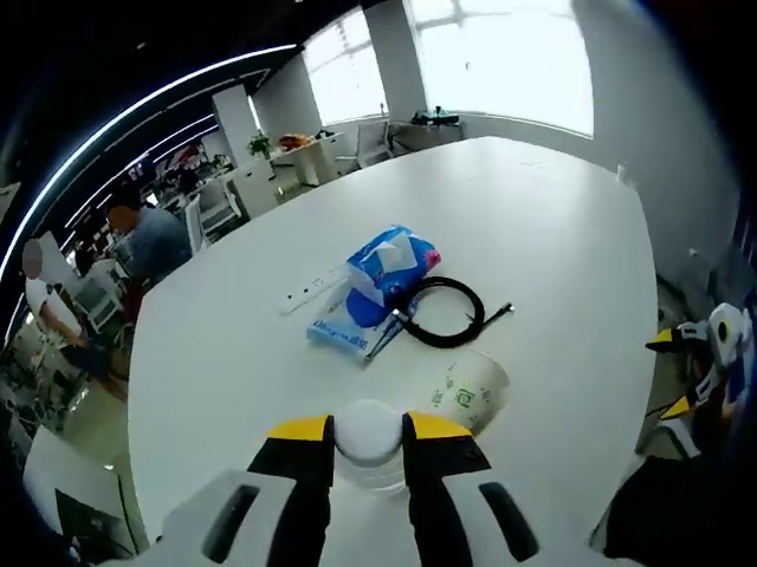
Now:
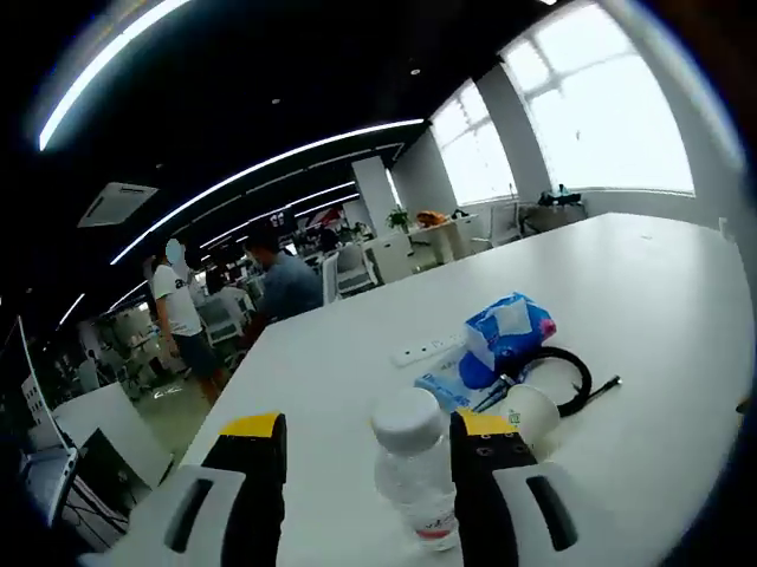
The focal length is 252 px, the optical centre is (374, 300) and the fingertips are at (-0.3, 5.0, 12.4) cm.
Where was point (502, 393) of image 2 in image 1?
[396, 329]
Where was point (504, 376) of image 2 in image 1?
[396, 311]
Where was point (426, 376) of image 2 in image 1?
[316, 322]
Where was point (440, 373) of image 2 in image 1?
[330, 317]
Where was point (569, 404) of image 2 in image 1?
[464, 333]
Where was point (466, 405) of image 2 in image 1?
[365, 347]
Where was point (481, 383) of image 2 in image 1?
[373, 320]
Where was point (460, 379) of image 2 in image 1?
[351, 319]
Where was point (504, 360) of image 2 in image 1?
[393, 296]
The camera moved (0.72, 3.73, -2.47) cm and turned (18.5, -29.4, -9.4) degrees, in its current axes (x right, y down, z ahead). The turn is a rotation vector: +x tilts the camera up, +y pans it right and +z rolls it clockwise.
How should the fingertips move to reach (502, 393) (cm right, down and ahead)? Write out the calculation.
Match in image 1: (396, 329)
Lens distortion: too large to triangulate
Depth ≈ 28.9 cm
Right of the camera ≈ 17.1 cm
Down from the camera ≈ 12.6 cm
Offset = (right, down, depth) - fingertips = (17.1, 12.6, 28.9) - (-0.3, 5.0, 12.4) = (17.4, 7.6, 16.5) cm
Would closing now pinch that exact spot? no
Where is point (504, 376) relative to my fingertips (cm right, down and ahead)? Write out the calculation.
Match in image 1: (396, 311)
Lens distortion: too large to triangulate
Depth ≈ 29.8 cm
Right of the camera ≈ 17.7 cm
Down from the camera ≈ 10.4 cm
Offset = (right, down, depth) - fingertips = (17.7, 10.4, 29.8) - (-0.3, 5.0, 12.4) = (18.0, 5.4, 17.4) cm
Would closing now pinch that exact spot? no
